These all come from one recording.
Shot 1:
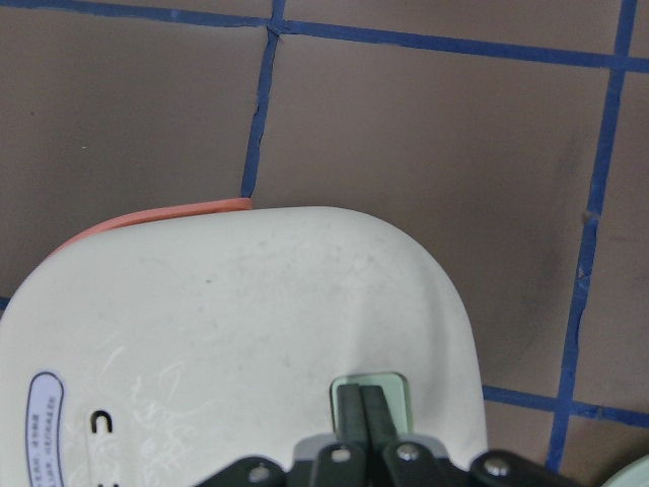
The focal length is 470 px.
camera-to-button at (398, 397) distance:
15.4 cm
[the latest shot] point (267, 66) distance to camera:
34.8 cm
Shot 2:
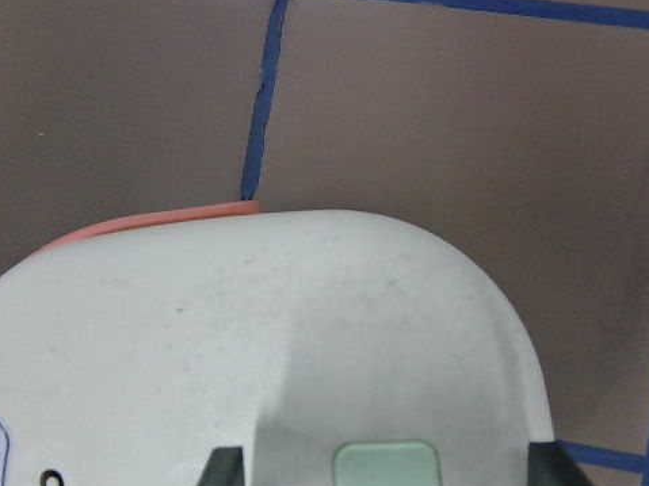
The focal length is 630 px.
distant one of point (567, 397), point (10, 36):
point (10, 36)
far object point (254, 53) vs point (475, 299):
point (254, 53)
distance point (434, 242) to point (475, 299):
2.1 cm
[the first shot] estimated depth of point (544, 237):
32.6 cm
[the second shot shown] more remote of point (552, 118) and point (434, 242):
point (552, 118)
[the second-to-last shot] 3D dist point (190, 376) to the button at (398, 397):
7.0 cm
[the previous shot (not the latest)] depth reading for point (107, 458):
16.3 cm
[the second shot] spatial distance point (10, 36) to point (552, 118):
32.9 cm
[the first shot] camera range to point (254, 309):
15.8 cm
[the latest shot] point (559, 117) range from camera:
34.2 cm
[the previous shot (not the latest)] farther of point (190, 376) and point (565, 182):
point (565, 182)
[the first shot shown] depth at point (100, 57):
36.3 cm
